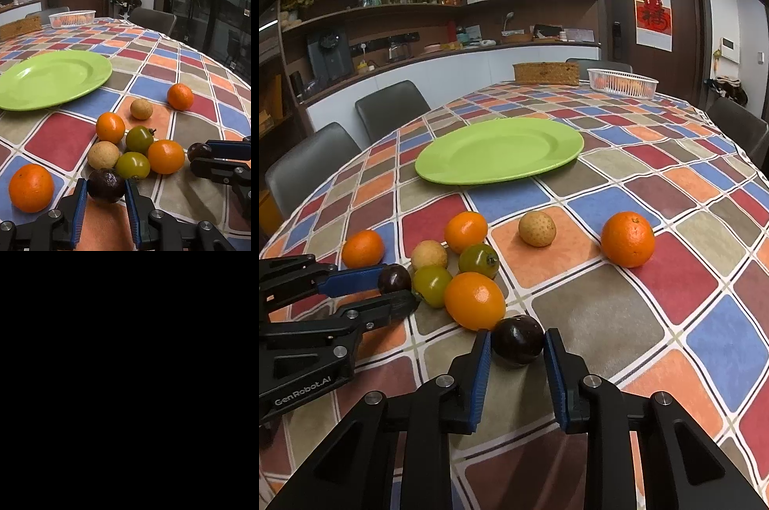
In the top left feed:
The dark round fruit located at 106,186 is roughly 2.7 centimetres across.
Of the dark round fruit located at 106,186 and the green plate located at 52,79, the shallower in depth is the dark round fruit.
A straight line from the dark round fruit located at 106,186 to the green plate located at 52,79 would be 22.9 centimetres long.
